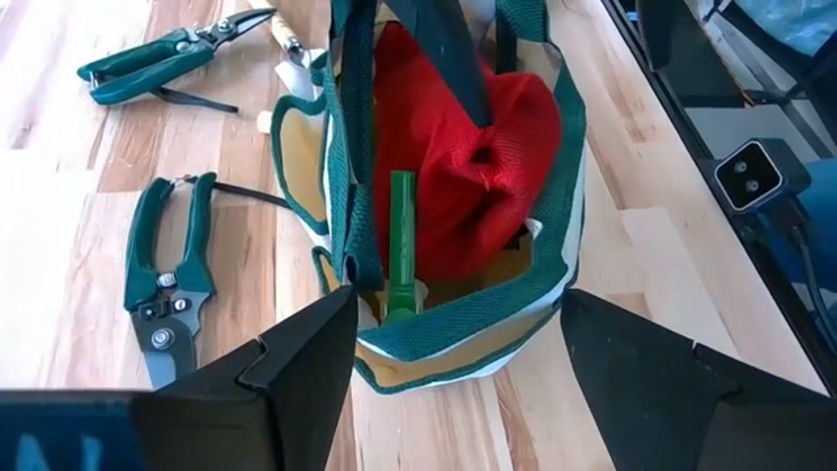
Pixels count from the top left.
Straight-line range from the fingertips to the red glove at <480, 168>: 3in.
In the gripper's frame, the bag at <458, 340> sits relative to its pointing line, up or down, at 1in down.
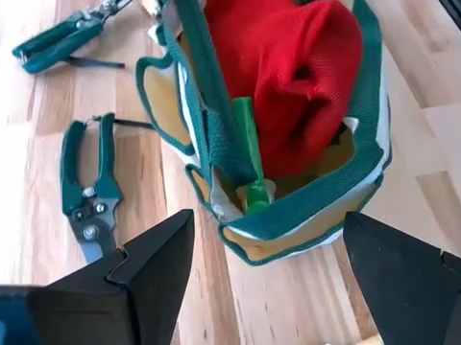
Straight-line range from the fingertips to the red glove at <289, 46>: 3in.
